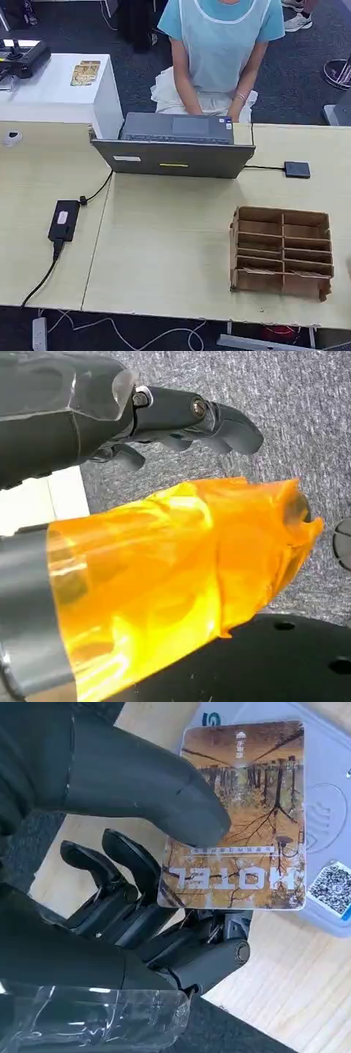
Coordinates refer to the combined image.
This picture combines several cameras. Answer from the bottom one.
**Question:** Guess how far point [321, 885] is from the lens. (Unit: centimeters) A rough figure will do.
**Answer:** approximately 15cm

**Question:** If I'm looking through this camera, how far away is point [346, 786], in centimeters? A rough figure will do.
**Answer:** approximately 14cm

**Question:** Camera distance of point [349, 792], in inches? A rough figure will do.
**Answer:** approximately 6in

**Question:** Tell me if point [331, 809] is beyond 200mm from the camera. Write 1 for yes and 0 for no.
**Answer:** 0

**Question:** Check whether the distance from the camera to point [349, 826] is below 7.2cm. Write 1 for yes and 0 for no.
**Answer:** 0

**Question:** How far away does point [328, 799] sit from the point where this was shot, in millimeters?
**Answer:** approximately 145mm

